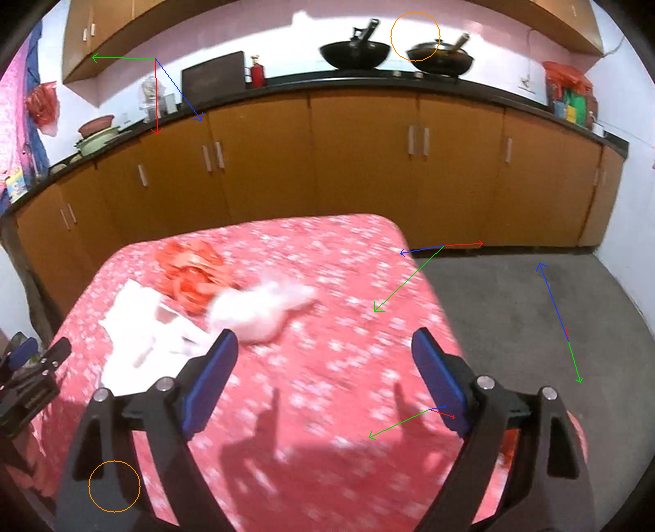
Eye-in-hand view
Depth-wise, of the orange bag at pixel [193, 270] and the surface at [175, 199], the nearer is the orange bag at pixel [193, 270].
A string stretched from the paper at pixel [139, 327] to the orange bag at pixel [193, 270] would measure eighty-nine millimetres.
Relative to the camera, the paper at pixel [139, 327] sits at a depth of two hundred five millimetres.
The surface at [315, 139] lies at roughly seven hundred ninety-six millimetres from the camera.
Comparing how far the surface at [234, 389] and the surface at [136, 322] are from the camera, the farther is the surface at [136, 322].
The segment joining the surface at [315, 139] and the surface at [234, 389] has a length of eight hundred twenty-three millimetres.
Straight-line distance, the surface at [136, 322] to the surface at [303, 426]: two hundred four millimetres.
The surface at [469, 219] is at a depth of nine hundred forty-eight millimetres.
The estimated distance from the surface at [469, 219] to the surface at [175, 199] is one thousand two hundred eighty-one millimetres.
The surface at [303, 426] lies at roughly one hundred fifty-three millimetres from the camera.
